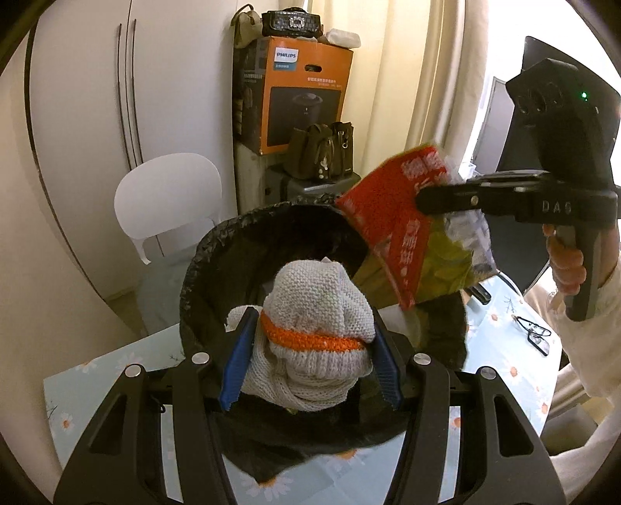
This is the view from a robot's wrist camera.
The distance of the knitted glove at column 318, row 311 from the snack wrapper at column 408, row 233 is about 9.6 centimetres.
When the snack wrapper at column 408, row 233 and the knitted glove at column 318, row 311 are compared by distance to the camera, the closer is the knitted glove.
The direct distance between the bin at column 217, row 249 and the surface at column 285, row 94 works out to 86.9 centimetres.
